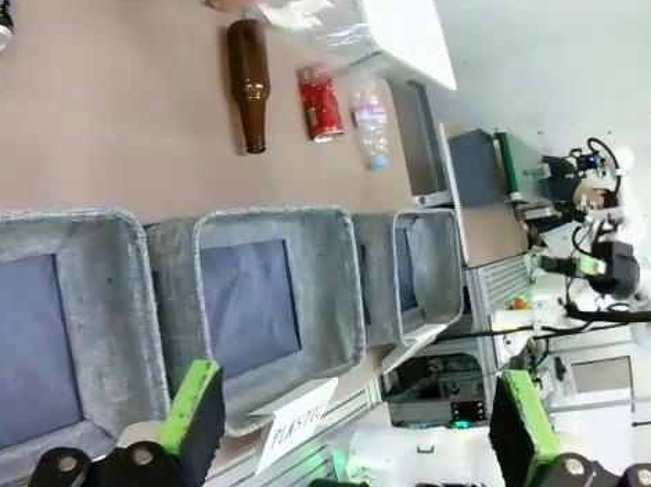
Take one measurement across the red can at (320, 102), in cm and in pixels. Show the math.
Physical size ~ 5.5 cm
Endpoints: (304, 106), (336, 99)
Size in pixels = sqrt((336 - 304)**2 + (106 - 99)**2) = 33 px
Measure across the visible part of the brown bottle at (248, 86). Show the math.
Physical size ~ 5.3 cm
Endpoints: (230, 87), (269, 85)
Size in pixels = sqrt((269 - 230)**2 + (87 - 85)**2) = 39 px
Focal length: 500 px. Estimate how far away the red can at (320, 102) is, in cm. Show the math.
Depth = focal length * physical size / size in pixels = 500 * 5.5 / 33 = 83.3 cm
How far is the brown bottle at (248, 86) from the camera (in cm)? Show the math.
Depth = focal length * physical size / size in pixels = 500 * 5.3 / 39 = 67.9 cm
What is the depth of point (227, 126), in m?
0.657
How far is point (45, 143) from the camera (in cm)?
43.2
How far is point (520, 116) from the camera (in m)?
3.041
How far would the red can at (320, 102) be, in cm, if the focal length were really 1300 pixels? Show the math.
Depth = focal length * physical size / size in pixels = 1300 * 5.5 / 33 = 216.7 cm
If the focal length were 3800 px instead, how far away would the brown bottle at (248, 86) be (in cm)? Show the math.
Depth = focal length * physical size / size in pixels = 3800 * 5.3 / 39 = 516.4 cm
